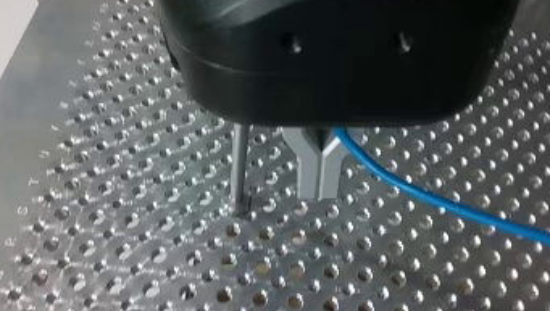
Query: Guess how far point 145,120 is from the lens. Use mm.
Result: It's roughly 334 mm from the lens.
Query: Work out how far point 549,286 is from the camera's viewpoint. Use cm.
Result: I'd say 29.3 cm.
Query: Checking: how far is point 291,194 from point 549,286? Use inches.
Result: Somewhere around 6.5 in.
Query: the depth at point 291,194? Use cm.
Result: Somewhere near 31.3 cm.
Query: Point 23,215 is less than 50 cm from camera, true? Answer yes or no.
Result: yes
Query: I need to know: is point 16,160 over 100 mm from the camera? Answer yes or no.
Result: yes
